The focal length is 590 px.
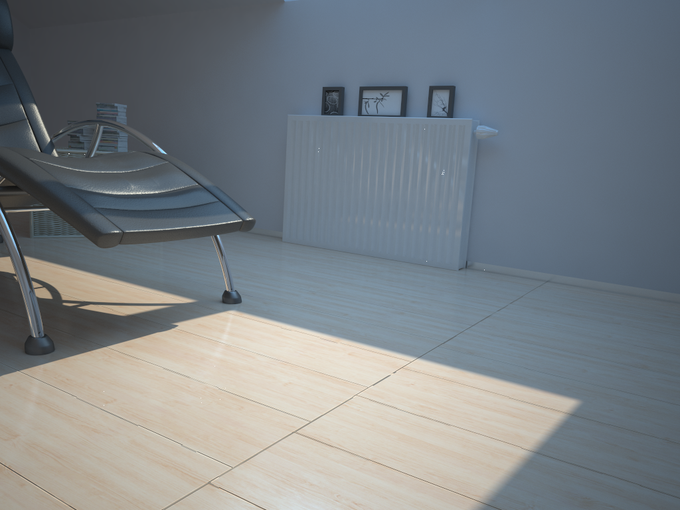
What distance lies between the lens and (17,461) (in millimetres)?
1074

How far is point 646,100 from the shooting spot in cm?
269

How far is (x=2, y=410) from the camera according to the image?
4.17 ft

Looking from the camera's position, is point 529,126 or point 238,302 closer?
point 238,302

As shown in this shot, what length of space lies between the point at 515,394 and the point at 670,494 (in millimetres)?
467

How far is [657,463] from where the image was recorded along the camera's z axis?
47.7 inches

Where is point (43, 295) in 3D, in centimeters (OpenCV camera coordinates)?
(-110, 15, 218)

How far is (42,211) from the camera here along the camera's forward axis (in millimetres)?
3390

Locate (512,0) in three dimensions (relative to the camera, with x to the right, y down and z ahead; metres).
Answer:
(0.87, -1.28, 2.96)

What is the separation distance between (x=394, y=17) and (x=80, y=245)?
7.10ft

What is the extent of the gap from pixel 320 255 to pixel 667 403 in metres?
2.12

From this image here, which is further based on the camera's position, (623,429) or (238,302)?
(238,302)

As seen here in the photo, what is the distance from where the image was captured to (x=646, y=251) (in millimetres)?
2761

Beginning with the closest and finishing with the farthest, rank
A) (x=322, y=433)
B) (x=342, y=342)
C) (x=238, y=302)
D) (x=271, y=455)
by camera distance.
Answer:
(x=271, y=455), (x=322, y=433), (x=342, y=342), (x=238, y=302)

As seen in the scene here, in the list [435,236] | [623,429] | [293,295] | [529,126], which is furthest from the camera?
[435,236]

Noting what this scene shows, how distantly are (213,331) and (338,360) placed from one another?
1.47ft

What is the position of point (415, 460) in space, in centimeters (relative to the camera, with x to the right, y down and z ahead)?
(15, 41, 116)

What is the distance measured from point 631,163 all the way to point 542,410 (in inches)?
69.7

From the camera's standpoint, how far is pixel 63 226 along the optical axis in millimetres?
3446

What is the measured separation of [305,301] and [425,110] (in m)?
1.50

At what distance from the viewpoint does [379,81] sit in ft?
11.2

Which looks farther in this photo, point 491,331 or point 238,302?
point 238,302

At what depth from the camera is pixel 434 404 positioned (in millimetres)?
1436
